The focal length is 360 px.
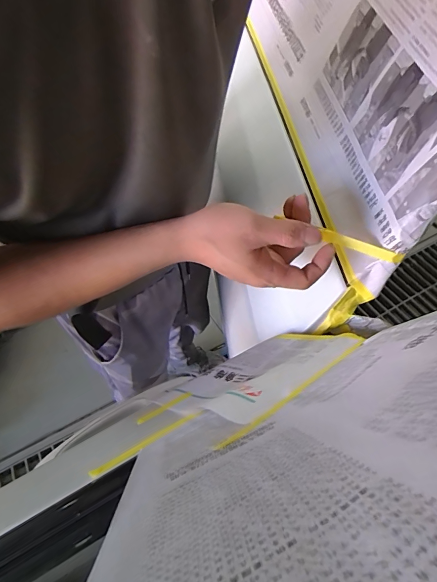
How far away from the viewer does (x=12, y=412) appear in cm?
124.3

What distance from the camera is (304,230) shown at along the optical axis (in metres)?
0.304

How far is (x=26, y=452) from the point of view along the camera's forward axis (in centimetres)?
118.5

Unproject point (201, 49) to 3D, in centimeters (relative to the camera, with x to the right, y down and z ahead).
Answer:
(-1.0, -14.3, 21.0)

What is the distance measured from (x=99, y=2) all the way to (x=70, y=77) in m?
0.040

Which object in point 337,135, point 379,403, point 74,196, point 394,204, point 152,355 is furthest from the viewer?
point 152,355

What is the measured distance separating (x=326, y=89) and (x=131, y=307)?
409 millimetres

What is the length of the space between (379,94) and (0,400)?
55.78 inches

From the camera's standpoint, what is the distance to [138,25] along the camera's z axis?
0.600 ft

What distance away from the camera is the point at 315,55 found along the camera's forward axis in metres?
0.465

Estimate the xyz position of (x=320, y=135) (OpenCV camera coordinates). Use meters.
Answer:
(0.125, -0.191, 0.436)

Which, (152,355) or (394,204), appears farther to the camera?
(152,355)

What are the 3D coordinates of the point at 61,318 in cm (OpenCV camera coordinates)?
(-24.1, 4.2, 54.6)

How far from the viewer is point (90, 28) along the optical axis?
0.180 metres

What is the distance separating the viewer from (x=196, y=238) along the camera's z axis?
12.11 inches

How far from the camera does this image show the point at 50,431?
4.218 feet

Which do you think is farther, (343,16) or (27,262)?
(343,16)

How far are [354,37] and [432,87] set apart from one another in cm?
14.5

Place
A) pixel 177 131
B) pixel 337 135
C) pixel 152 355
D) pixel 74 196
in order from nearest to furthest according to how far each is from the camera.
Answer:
pixel 177 131 < pixel 74 196 < pixel 337 135 < pixel 152 355

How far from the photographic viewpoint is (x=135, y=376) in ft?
2.042

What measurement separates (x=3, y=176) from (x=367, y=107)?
345 millimetres

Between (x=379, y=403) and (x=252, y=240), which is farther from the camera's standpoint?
(x=252, y=240)

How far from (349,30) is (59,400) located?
1436mm
